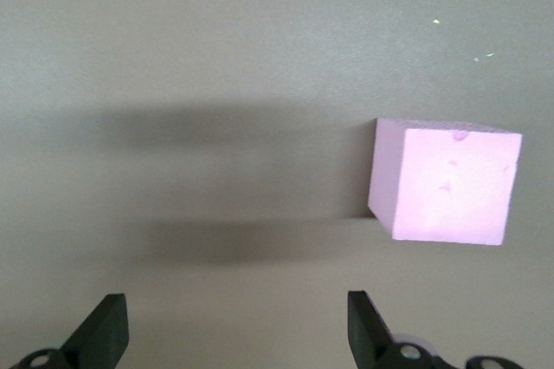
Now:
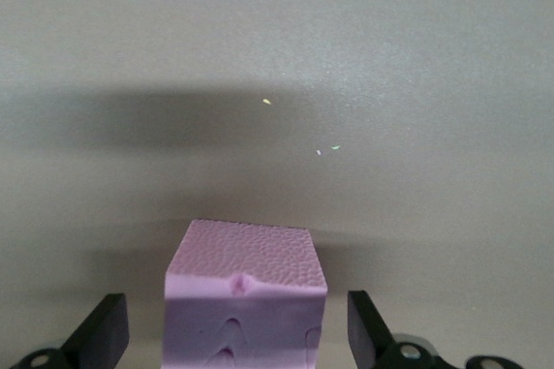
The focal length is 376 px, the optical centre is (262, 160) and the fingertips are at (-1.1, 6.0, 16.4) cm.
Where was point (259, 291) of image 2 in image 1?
[472, 138]
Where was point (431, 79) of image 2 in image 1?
out of view
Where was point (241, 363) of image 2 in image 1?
[456, 196]
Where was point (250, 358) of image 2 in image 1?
[463, 192]
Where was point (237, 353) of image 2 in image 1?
[454, 188]
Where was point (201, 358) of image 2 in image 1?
[427, 194]
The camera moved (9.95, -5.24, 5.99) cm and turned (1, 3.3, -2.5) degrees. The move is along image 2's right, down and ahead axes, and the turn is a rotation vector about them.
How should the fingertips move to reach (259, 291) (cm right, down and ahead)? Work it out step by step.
Same point in image 1: (472, 138)
Lens distortion: small
Without the rotation = (472, 138) rotated by (-1, -3.3, 2.5) degrees = (445, 154)
Shift in x = 445 − 259 = 186 px
Pixels from centre = 445 − 262 = 183 px
Depth = (focal length × move right − pixels from centre × move ahead) / shift = (376 × 9.95 − 183 × 5.99) / 186 = (3741.2 − 1096.17) / 186 = 2645.03 / 186 = 14.2 cm
Right of the camera = (x − centre x) × depth / focal length = (259 − 262) × 14.2 / 376 = -0.1 cm
Down from the camera = (y − centre y) × depth / focal length = (291 − 160) × 14.2 / 376 = 4.9 cm
Offset = (right, down, depth) − fingertips = (-0.1, 4.9, 14.2) − (-1.1, 6.0, 16.4) = (1.0, -1.1, -2.2) cm
Is that point where the fingertips would close? maybe
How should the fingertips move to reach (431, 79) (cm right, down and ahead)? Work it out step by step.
Same point in image 1: out of view, so can't triangulate
Depth by eye ≈ 18.4 cm
Right of the camera = (x − centre x) × depth / focal length = (431 − 262) × 18.4 / 376 = 8.3 cm
Down from the camera = (y − centre y) × depth / focal length = (79 − 160) × 18.4 / 376 = -4.0 cm
Offset = (right, down, depth) − fingertips = (8.3, -4.0, 18.4) − (-1.1, 6.0, 16.4) = (9.4, -10.0, 2.0) cm
Is that point where the fingertips would close? no
